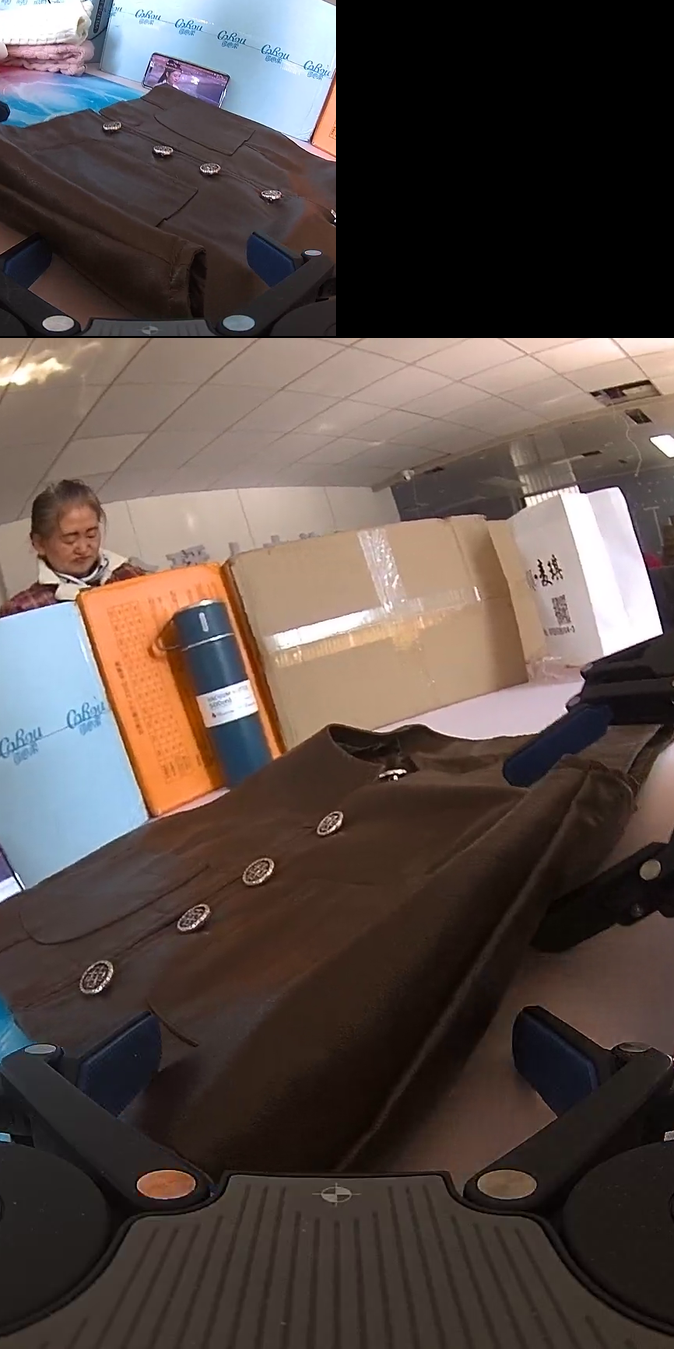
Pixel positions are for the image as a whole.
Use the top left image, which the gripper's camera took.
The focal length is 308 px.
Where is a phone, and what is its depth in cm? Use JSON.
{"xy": [185, 81], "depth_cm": 58.3}
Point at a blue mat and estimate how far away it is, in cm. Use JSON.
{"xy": [60, 94], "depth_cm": 43.9}
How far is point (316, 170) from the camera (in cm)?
35.2
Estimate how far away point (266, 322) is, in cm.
5.6
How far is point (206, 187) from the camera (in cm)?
26.8
